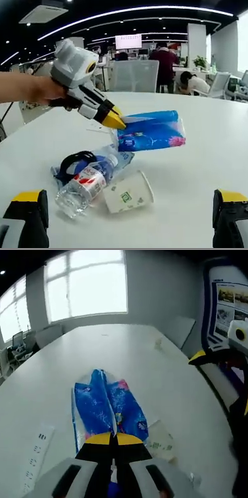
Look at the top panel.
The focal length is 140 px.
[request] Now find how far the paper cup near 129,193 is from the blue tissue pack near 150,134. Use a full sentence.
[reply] The Euclidean distance from the blue tissue pack near 150,134 to the paper cup near 129,193 measures 12.2 centimetres.
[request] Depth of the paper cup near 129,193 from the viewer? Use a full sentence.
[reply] In this image, the depth of the paper cup near 129,193 is roughly 23.3 centimetres.
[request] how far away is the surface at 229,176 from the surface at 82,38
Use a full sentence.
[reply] The segment joining the surface at 82,38 and the surface at 229,176 has a length of 693.9 centimetres.
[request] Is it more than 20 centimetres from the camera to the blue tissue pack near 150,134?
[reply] Yep.
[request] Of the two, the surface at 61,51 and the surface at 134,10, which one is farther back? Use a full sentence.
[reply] As for the surface at 61,51 and the surface at 134,10, the farther away is the surface at 134,10.
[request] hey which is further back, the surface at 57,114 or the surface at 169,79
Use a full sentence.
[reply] Seen from the camera, of the surface at 57,114 and the surface at 169,79 the further one is the surface at 169,79.
